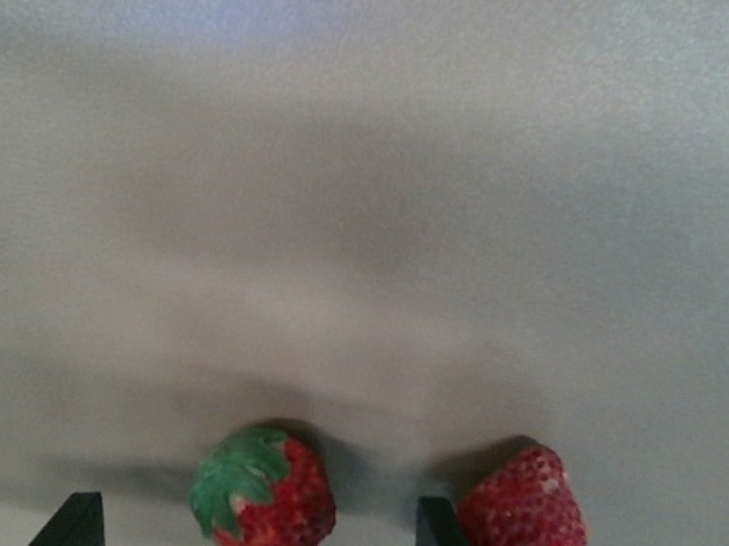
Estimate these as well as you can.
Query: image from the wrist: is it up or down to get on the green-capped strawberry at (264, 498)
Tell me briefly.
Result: Up from the camera's view.
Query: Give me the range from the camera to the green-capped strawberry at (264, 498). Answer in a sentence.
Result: Its depth is about 5.4 inches.
